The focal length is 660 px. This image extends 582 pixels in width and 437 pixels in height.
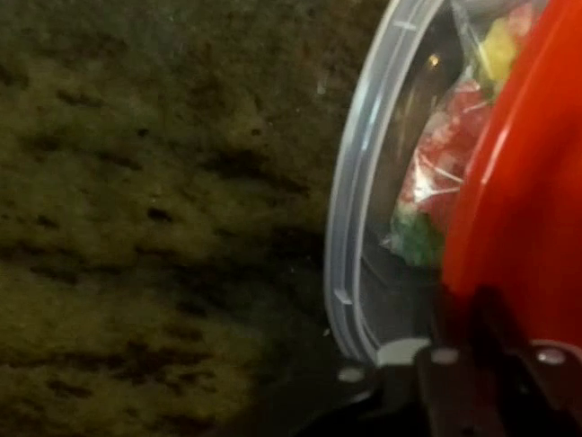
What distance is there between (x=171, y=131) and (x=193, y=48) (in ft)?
0.106

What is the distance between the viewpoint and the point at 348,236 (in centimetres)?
19.1

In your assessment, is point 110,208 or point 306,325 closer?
point 110,208

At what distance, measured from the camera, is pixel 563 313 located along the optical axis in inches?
6.75

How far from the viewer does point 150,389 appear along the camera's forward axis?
296 millimetres

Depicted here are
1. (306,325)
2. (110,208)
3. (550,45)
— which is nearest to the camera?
(550,45)

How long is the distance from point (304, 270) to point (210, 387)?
71mm

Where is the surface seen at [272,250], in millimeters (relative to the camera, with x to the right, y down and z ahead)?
(-8, 14, 280)

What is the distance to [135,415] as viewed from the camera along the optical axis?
0.983ft

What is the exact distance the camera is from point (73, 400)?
0.293 metres

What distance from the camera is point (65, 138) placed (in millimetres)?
254

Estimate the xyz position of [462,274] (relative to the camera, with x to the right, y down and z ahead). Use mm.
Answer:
(42, 14, 156)

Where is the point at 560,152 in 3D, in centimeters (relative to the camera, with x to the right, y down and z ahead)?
(6.5, -1.6, 15.5)

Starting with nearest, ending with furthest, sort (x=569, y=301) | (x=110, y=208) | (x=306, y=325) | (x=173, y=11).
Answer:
(x=569, y=301) < (x=173, y=11) < (x=110, y=208) < (x=306, y=325)

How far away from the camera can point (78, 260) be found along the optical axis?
0.889ft

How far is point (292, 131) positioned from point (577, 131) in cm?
12.9

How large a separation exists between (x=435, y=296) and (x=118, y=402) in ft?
0.621

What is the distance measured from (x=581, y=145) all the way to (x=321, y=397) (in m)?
0.092

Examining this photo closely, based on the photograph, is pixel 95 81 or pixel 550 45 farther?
pixel 95 81

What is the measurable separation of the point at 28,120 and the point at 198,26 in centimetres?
7.1

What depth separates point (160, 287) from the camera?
0.918ft

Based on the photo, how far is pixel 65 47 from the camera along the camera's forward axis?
24.3 centimetres

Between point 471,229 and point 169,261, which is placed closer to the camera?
point 471,229
